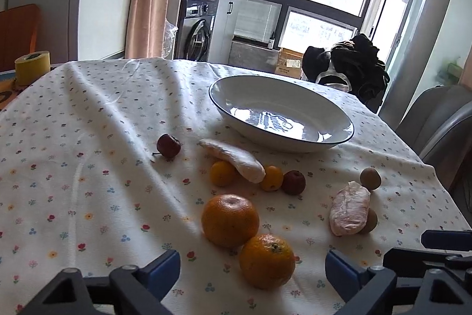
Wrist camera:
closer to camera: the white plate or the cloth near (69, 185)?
I'd say the cloth.
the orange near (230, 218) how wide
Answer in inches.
It's about 1.7 inches across.
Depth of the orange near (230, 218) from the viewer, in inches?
7.5 inches.
